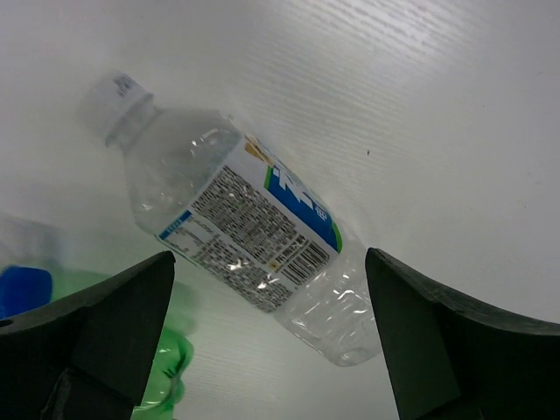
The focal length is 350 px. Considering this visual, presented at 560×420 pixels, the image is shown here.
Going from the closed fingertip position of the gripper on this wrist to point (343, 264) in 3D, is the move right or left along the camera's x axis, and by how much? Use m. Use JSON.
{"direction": "right", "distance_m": 0.036}

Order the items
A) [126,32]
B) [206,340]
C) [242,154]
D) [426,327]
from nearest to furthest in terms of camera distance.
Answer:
1. [426,327]
2. [242,154]
3. [126,32]
4. [206,340]

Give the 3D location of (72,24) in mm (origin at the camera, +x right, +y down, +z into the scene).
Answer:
(-105, -94, 171)

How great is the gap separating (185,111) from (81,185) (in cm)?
7.6

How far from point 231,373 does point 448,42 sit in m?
0.269

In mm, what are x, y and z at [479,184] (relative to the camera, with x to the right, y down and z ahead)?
(130, -19, 226)

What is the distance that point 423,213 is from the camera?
23.1cm

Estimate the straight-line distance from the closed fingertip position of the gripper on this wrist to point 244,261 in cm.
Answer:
1.7

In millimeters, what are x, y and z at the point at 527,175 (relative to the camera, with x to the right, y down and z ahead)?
(164, -25, 228)

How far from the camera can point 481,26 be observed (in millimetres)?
190

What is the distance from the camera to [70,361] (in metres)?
0.076

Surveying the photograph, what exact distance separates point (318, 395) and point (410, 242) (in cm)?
15.2

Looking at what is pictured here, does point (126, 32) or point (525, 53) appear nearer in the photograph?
point (126, 32)

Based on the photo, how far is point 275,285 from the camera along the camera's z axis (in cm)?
16.7

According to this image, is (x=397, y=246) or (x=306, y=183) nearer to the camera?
(x=306, y=183)

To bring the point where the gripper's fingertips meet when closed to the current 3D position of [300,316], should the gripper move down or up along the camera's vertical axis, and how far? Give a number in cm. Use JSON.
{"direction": "down", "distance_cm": 3.5}

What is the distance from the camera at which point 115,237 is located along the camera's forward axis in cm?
21.7

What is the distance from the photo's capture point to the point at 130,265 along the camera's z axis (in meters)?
0.225

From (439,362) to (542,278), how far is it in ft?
0.799

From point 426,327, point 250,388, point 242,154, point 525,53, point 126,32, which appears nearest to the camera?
point 426,327

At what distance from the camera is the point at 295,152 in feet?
0.679

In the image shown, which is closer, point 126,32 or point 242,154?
point 242,154

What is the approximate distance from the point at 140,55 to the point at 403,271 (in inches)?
6.55

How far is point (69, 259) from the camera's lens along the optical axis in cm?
22.0

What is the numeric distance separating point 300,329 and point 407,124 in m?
0.134

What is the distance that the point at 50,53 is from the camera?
17.5cm

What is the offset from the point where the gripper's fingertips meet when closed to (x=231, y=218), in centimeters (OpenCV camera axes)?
(-1.7, -1.7, 0.3)
